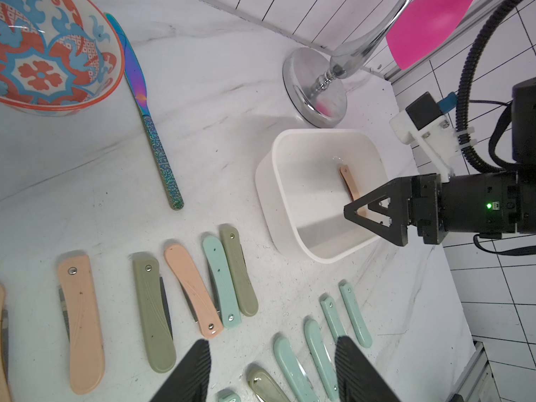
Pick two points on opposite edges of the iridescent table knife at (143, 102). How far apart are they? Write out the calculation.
True span ≈ 22.1 cm
Edge pixels: (115, 19), (179, 209)
Span in the image = √((179 − 115)² + (209 − 19)²) = 200 px
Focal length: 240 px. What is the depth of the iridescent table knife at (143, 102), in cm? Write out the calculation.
Depth = focal length × true span / span in the image = 240 × 22.1 / 200 = 26.5 cm
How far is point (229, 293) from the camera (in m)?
0.264
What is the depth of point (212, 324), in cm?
24.8
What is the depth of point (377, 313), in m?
0.412
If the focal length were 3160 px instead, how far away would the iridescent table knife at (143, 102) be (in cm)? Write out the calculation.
Depth = focal length × true span / span in the image = 3160 × 22.1 / 200 = 349.2 cm
